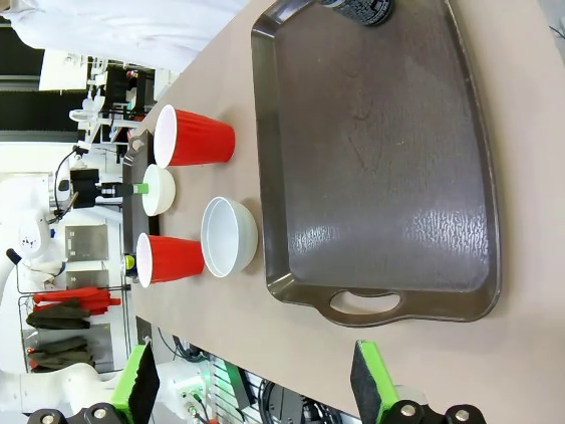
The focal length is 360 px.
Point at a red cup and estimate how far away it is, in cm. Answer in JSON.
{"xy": [189, 140], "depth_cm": 49.9}
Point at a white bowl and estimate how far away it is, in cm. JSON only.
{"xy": [158, 201], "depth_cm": 75.8}
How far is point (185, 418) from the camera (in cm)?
100.0
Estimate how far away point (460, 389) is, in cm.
25.3
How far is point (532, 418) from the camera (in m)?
0.192
